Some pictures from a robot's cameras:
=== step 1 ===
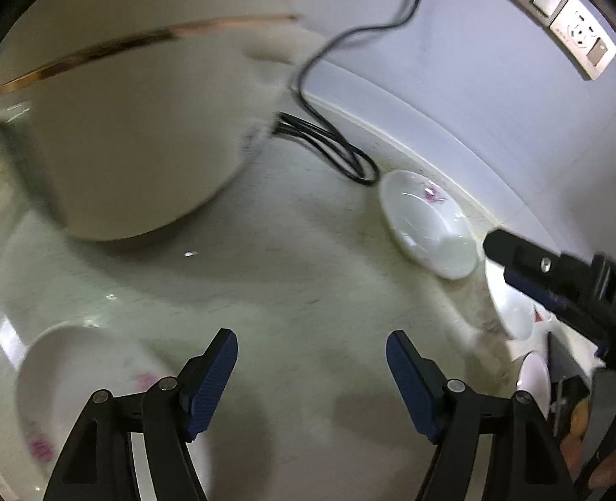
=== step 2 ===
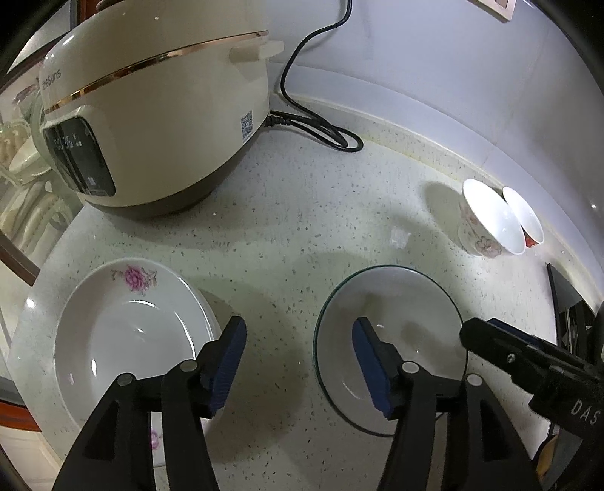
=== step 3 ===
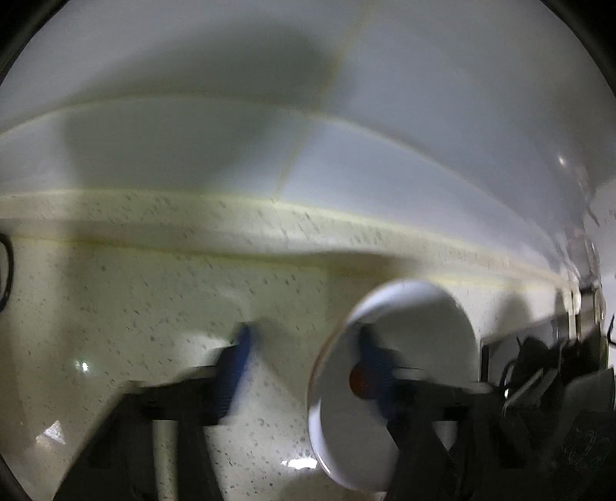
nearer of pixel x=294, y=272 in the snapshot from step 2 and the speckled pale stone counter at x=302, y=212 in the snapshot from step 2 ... pixel x=294, y=272 in the snapshot from step 2
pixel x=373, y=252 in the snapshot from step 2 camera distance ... 193 millimeters
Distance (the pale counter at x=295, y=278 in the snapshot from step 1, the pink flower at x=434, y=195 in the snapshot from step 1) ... 215 millimeters
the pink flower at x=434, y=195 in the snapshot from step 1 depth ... 290 millimeters
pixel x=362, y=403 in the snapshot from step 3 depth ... 116 millimeters
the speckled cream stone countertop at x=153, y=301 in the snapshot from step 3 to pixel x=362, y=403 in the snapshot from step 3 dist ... 126 millimeters
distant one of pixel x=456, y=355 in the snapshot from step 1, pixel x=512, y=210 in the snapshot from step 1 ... pixel x=512, y=210 in the snapshot from step 1
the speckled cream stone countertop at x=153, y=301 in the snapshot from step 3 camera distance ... 101 millimeters
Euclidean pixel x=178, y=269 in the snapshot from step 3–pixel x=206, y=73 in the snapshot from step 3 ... 95 millimeters
